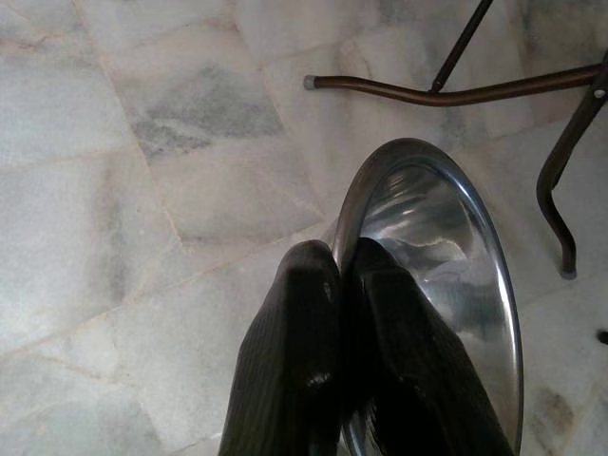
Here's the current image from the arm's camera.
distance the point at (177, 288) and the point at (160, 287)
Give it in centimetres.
2.8 cm
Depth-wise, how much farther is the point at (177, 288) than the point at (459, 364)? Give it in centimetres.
59.3 cm
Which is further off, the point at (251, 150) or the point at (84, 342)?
The point at (251, 150)
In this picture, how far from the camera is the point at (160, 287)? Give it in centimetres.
65.0 cm
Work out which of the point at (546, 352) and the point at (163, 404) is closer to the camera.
The point at (163, 404)
